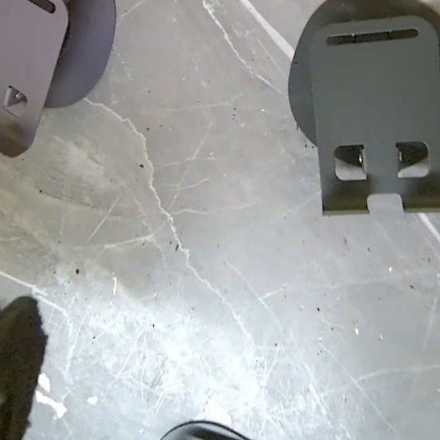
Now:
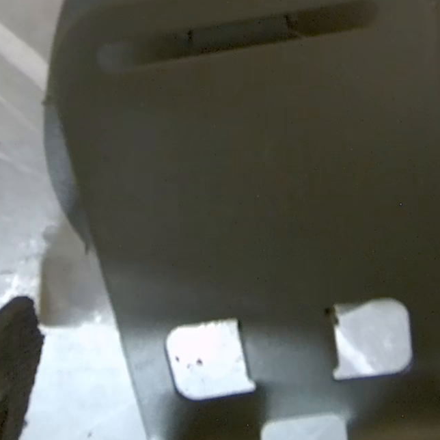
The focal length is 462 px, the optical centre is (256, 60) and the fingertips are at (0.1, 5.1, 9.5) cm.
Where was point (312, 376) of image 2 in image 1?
[390, 175]
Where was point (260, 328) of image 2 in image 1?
[371, 152]
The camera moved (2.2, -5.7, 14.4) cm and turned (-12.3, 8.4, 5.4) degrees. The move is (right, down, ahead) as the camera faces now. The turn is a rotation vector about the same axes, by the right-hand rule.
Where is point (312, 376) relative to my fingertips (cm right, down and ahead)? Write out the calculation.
Same point in image 1: (390, 175)
Lens distortion: small
Corrected for the turn = (390, 175) rotated by (12.3, -8.4, -5.4) degrees = (321, 62)
Disparity in y = 62 - 376 = -314 px
Pixels from centre = 62 - 60 = 2 px
Depth = (focal length * move down - pixels from centre * move ahead) / disparity = (462 * (-5.7) - 2 * 14.4) / (-314) = (-2633.4 - 28.8) / (-314) = -2662.2 / (-314) = 8.5 cm
Right of the camera: about 1.0 cm
Down from the camera: about 5.4 cm
Offset = (right, down, depth) - fingertips = (1.0, 5.4, 8.5) - (0.1, 5.1, 9.5) = (0.9, 0.3, -1.0) cm
Would the fingertips close on that exact spot? yes
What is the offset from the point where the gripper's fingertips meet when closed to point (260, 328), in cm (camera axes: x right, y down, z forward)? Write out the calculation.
Same point in image 1: (371, 152)
Lens distortion: small
Corrected for the turn = (371, 152) rotated by (12.3, -8.4, -5.4) degrees = (303, 43)
Disparity in y = 43 - 328 = -285 px
Pixels from centre = 43 - 60 = -17 px
Depth = (focal length * move down - pixels from centre * move ahead) / disparity = (462 * (-5.7) - (-17) * 14.4) / (-285) = (-2633.4 - (-244.8)) / (-285) = -2388.6 / (-285) = 8.4 cm
Right of the camera: about 0.1 cm
Down from the camera: about 4.5 cm
Offset = (right, down, depth) - fingertips = (0.1, 4.5, 8.4) - (0.1, 5.1, 9.5) = (0.0, -0.6, -1.1) cm
Would the fingertips close on that exact spot? maybe
